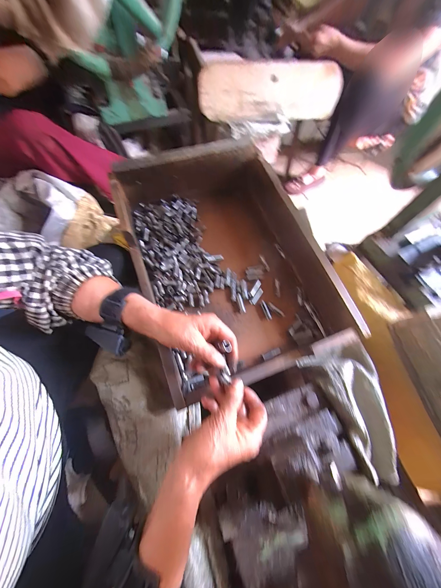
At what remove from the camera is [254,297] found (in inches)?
16.97

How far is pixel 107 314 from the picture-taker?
30.2 centimetres

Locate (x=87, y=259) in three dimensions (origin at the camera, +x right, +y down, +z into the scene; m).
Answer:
(-0.210, -0.055, 0.329)

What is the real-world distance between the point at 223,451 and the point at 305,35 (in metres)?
1.556

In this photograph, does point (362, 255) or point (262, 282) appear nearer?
point (262, 282)

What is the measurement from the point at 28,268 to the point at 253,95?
902 mm

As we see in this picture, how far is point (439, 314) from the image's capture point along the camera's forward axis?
0.361 m

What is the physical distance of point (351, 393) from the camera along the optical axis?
33.8 cm

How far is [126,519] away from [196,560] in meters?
0.138

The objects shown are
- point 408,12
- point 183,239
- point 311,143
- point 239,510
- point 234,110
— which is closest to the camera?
point 239,510

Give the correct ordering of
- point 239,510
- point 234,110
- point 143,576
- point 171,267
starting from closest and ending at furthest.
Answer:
point 143,576 < point 239,510 < point 171,267 < point 234,110

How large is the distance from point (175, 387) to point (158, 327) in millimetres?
103

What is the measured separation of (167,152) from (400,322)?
1.910ft

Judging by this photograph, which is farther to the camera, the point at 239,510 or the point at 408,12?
the point at 408,12

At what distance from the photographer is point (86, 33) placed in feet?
1.683

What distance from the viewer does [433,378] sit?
1.193 feet

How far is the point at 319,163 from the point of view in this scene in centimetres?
101.0

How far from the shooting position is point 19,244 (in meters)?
0.270

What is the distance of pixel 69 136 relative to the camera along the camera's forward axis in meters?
0.612

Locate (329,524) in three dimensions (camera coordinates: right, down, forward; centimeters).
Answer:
(7.4, 15.7, 14.1)

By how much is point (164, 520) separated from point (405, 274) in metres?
0.609

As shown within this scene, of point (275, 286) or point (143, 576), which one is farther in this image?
point (275, 286)

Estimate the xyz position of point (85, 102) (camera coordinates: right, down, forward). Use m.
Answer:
(-0.447, -0.638, 0.689)
